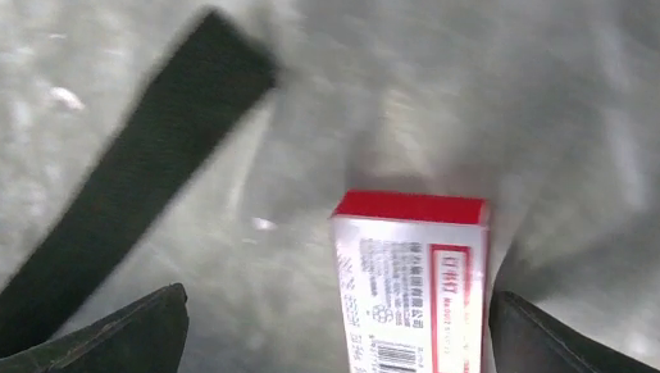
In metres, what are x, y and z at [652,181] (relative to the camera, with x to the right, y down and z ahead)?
(0.072, -0.001, 0.121)

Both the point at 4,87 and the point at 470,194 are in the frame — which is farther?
the point at 4,87

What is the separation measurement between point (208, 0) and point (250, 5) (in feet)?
0.04

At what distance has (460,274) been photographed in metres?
0.13

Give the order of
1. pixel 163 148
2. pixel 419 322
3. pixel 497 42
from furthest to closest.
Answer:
pixel 163 148 > pixel 419 322 > pixel 497 42

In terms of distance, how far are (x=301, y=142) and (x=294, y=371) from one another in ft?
0.28

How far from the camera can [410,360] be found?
0.15 m

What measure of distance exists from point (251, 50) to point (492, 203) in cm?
7.0

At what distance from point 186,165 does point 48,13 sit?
5.4 centimetres

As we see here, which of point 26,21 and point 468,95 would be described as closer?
point 468,95

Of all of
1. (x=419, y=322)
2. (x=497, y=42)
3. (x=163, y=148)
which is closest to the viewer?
(x=497, y=42)

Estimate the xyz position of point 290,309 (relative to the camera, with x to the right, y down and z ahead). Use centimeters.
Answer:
(-1.3, 3.9, 17.5)

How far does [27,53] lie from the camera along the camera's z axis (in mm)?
165

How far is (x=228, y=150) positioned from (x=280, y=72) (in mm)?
29

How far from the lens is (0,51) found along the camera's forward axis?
6.63 inches

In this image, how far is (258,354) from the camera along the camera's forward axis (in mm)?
189

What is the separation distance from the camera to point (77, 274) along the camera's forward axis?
201 millimetres

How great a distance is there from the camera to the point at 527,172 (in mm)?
130

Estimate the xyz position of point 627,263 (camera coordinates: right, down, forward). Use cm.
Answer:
(7.3, 1.9, 13.1)

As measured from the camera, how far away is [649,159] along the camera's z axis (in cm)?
11.9

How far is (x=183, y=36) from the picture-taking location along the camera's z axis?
14.5 centimetres

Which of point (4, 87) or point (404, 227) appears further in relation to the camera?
point (4, 87)

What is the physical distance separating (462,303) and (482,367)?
2.6cm
